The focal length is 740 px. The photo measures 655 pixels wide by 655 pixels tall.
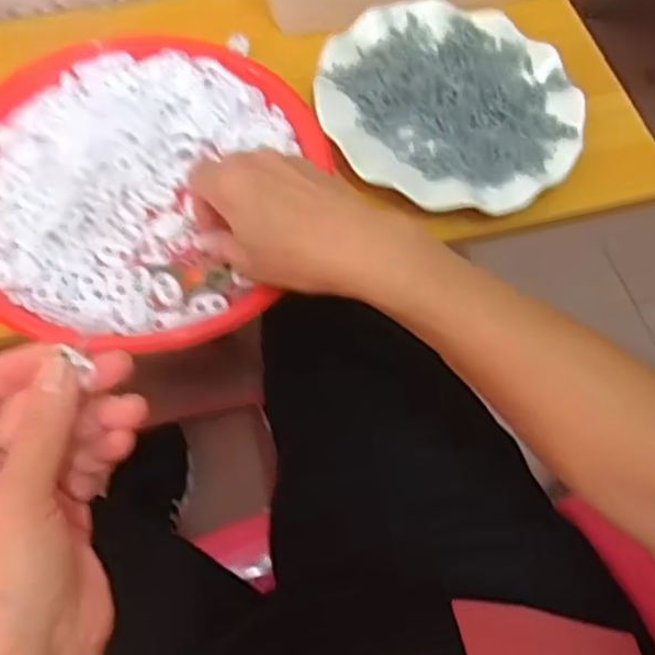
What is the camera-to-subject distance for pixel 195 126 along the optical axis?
500mm

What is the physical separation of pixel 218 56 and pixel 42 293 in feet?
0.674

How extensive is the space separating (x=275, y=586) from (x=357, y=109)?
335 mm

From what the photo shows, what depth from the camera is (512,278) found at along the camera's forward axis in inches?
40.84

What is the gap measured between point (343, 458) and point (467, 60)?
30.0 cm

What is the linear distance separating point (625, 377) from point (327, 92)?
286mm

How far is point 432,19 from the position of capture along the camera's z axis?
0.545 metres

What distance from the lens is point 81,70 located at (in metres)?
0.505

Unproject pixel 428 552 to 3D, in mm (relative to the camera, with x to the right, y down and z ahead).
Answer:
(67, 148, 490)

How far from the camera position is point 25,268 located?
44.1 cm

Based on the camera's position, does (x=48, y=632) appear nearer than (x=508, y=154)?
Yes

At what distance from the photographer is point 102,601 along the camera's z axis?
0.291 meters

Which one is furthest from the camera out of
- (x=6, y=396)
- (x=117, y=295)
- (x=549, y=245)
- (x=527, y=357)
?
(x=549, y=245)

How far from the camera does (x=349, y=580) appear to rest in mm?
503

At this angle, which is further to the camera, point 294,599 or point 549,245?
point 549,245

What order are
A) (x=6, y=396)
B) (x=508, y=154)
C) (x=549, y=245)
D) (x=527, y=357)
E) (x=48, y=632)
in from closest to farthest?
(x=48, y=632)
(x=6, y=396)
(x=527, y=357)
(x=508, y=154)
(x=549, y=245)

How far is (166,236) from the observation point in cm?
46.8

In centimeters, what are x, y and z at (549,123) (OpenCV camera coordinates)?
(15.4, -14.1, 51.3)

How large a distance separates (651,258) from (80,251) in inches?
37.47

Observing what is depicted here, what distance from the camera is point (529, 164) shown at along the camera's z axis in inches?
19.37

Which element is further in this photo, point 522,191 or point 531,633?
point 522,191

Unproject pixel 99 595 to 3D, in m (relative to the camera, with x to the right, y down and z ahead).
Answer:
(-0.088, 0.104, 0.291)

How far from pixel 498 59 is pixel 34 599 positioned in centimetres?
46.0
